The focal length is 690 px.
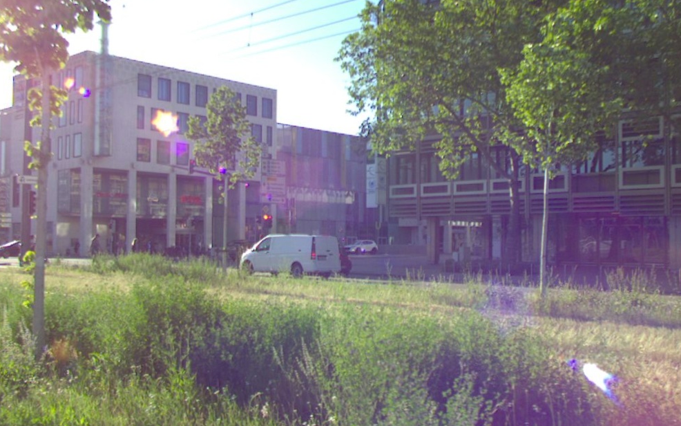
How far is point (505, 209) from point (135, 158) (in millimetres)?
47158

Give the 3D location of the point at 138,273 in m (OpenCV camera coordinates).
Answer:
(-6.08, 1.76, 20.44)

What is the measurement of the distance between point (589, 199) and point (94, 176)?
54932mm

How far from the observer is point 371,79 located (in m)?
37.9

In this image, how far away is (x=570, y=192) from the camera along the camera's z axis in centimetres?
3883

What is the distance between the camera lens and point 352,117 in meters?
39.0

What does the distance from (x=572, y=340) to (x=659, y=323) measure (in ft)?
10.8

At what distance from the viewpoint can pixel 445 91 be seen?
32876mm

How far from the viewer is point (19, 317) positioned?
7044 mm

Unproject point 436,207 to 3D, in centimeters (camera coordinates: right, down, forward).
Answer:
(605, -33, 4421)

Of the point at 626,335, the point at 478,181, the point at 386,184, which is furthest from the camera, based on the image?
the point at 478,181

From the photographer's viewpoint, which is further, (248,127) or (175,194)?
(175,194)

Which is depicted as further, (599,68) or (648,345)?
(599,68)

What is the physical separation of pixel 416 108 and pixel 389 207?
13.5m

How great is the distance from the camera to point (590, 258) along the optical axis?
46.9 meters

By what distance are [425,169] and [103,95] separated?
39914mm

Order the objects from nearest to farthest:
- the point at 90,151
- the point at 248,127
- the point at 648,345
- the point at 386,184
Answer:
the point at 648,345 → the point at 248,127 → the point at 386,184 → the point at 90,151

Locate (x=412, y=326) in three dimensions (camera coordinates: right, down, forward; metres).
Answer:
(1.04, 1.59, 10.03)

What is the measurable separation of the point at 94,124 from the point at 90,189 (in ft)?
22.0

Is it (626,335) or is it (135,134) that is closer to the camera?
(626,335)

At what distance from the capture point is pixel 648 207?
36.2 meters

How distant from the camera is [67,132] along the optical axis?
241 ft

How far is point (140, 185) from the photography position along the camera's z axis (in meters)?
79.1
